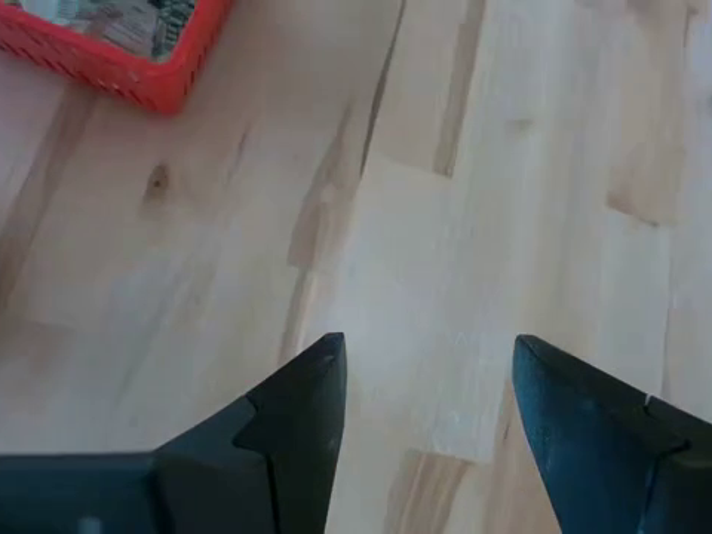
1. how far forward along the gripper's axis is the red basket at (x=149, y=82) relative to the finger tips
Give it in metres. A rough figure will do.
0.08 metres.
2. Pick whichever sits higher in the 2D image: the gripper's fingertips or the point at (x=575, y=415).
The gripper's fingertips.
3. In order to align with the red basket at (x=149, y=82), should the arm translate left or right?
Left.
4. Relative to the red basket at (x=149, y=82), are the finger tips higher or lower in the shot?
Lower.
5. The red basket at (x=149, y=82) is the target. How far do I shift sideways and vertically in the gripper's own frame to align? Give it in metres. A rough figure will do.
Left 0.09 metres, up 0.06 metres.
